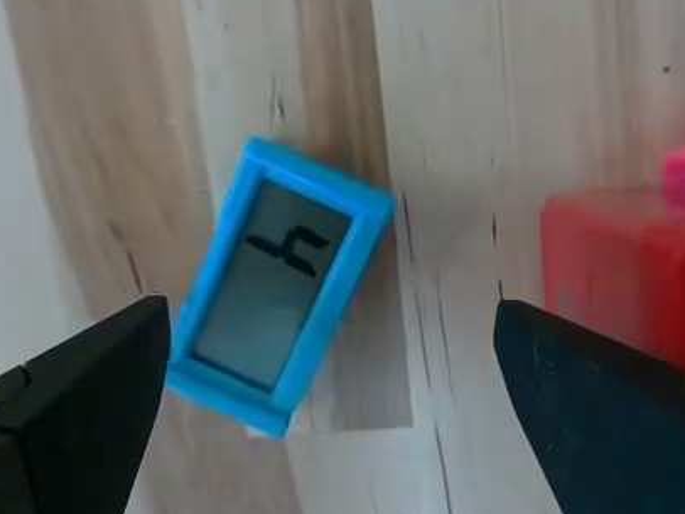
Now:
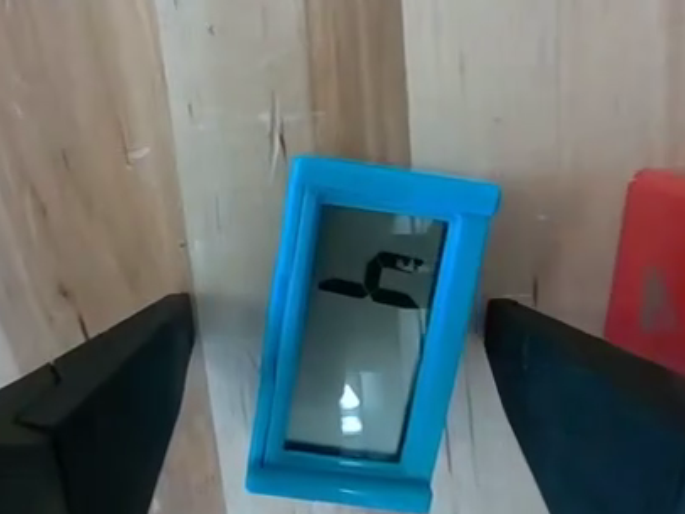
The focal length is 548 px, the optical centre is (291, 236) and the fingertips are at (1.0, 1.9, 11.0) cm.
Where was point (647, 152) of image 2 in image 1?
[584, 134]
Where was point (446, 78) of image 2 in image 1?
[410, 60]
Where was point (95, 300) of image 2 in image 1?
[140, 240]
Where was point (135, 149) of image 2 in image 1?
[170, 117]
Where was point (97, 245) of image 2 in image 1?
[142, 195]
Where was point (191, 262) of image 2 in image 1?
[212, 204]
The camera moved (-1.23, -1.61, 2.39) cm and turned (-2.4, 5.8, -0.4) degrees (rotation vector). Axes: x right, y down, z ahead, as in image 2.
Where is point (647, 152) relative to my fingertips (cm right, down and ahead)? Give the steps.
Match in image 1: (584, 134)
Lens distortion: small
With the camera's turn undone = (584, 134) rotated by (2.4, -5.8, 0.4) degrees = (519, 117)
Shift in x = 519 − 647 = -128 px
Pixels from centre = 519 − 291 = 228 px
Depth = (focal length × move right − pixels from centre × move ahead) / shift = (548 × (-1.23) − 228 × 2.39) / (-128) = (-674.04 − 544.92) / (-128) = -1218.96 / (-128) = 9.5 cm
Right of the camera = (x − centre x) × depth / focal length = (647 − 291) × 9.5 / 548 = 6.2 cm
Down from the camera = (y − centre y) × depth / focal length = (152 − 236) × 9.5 / 548 = -1.5 cm
From the fingertips = (right, down, depth) − fingertips = (6.2, -1.5, 9.5) − (1.0, 1.9, 11.0) = (5.2, -3.4, -1.5) cm
Between the fingers? no
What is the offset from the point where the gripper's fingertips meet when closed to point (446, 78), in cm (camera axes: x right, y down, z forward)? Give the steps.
Match in image 1: (410, 60)
Lens distortion: small
With the camera's turn undone = (410, 60) rotated by (2.4, -5.8, 0.4) degrees = (356, 38)
Shift in x = 356 − 446 = -90 px
Pixels from centre = 356 − 291 = 65 px
Depth = (focal length × move right − pixels from centre × move ahead) / shift = (548 × (-1.23) − 65 × 2.39) / (-90) = (-674.04 − 155.35) / (-90) = -829.39 / (-90) = 9.2 cm
Right of the camera = (x − centre x) × depth / focal length = (446 − 291) × 9.2 / 548 = 2.6 cm
Down from the camera = (y − centre y) × depth / focal length = (78 − 236) × 9.2 / 548 = -2.7 cm
From the fingertips = (right, down, depth) − fingertips = (2.6, -2.7, 9.2) − (1.0, 1.9, 11.0) = (1.6, -4.6, -1.8) cm
Between the fingers? no
